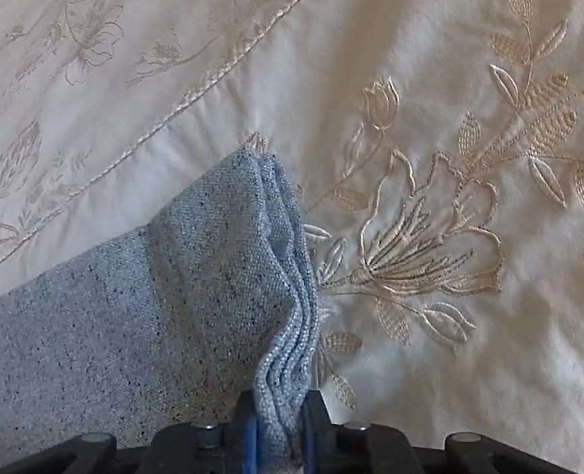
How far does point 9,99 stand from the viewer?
36.2 centimetres

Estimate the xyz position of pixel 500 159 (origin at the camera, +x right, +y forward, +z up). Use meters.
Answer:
(0.066, 0.149, 0.026)

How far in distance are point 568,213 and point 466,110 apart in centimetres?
5.0

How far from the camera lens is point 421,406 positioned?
151 mm

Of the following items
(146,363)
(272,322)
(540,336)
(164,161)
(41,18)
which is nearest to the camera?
(540,336)

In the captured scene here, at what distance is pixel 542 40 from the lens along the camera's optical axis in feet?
0.47

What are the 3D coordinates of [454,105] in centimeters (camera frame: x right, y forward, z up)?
(5.5, 16.3, 4.6)

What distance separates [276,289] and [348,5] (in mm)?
130

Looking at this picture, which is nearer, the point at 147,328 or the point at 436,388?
the point at 436,388

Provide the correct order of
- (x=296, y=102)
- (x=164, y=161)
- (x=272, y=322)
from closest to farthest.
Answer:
1. (x=272, y=322)
2. (x=296, y=102)
3. (x=164, y=161)

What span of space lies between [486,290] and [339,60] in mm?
112

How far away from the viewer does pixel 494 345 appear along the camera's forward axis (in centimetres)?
13.9

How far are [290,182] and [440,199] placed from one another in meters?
0.06

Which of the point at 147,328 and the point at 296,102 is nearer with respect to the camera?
the point at 147,328

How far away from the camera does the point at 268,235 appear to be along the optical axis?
0.17 metres

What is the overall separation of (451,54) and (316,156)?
66 mm

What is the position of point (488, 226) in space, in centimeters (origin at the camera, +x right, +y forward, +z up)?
(6.1, 14.8, 0.4)

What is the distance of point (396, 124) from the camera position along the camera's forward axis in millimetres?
177

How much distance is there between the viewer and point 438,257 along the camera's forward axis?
15.8cm

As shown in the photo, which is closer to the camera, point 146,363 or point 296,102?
point 146,363

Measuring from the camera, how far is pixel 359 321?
0.17 meters

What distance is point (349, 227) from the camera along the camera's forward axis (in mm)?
183

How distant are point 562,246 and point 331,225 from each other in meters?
0.09
